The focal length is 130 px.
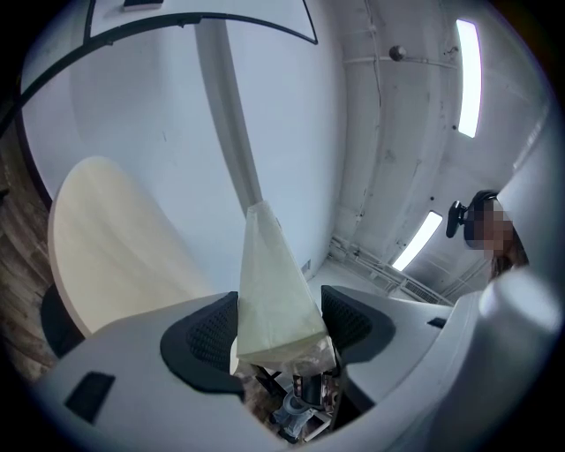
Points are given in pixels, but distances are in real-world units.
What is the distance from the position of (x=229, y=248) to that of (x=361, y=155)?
83.57 inches

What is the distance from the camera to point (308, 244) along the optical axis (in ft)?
7.205

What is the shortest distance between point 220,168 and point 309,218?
1311mm

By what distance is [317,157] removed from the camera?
1.404 meters

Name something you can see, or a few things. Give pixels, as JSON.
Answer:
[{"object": "folder", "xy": [269, 290]}, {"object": "tabletop", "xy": [106, 238]}]

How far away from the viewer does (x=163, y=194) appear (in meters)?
0.709

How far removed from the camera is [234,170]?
998 millimetres

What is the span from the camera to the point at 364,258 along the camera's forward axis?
2604 millimetres

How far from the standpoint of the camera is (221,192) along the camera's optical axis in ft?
3.285

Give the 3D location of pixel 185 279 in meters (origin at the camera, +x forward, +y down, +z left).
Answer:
(0.531, 0.265, 0.461)

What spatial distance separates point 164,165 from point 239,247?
1.013m

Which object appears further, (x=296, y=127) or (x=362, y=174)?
(x=362, y=174)

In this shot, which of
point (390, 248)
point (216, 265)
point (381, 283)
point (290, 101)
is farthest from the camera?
point (381, 283)

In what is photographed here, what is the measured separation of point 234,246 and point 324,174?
4.631 feet

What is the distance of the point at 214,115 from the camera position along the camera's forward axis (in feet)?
2.287

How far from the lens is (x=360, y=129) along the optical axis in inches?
56.05

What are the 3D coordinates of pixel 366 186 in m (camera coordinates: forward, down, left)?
(1.739, -0.558, -1.256)

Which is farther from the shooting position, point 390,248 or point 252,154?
point 390,248
